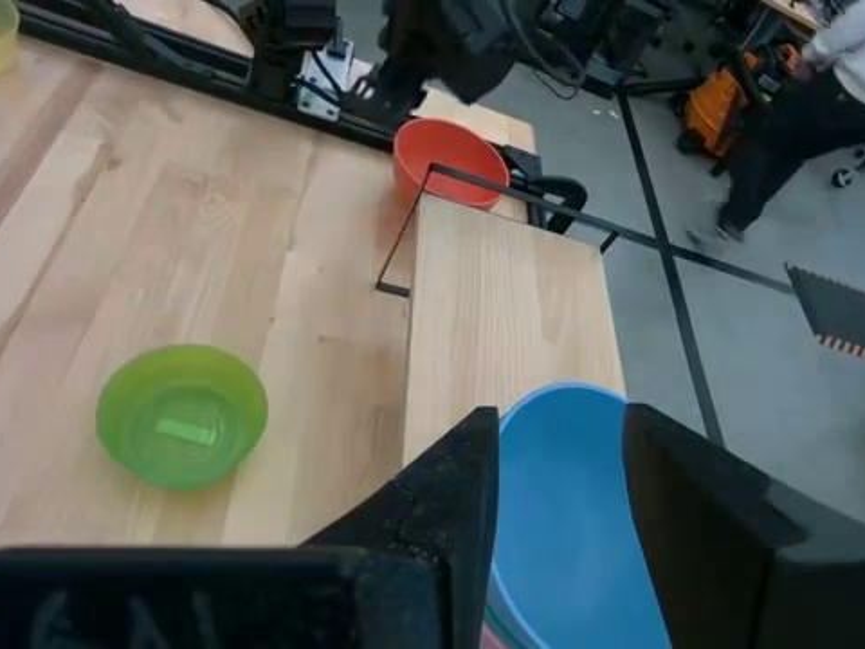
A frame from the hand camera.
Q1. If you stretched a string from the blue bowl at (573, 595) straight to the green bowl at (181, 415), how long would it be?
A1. roughly 35.0 centimeters

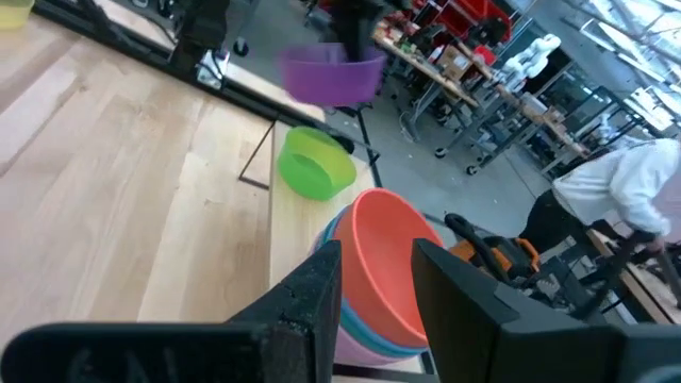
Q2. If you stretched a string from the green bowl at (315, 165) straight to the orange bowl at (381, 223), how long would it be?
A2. roughly 19.4 centimeters

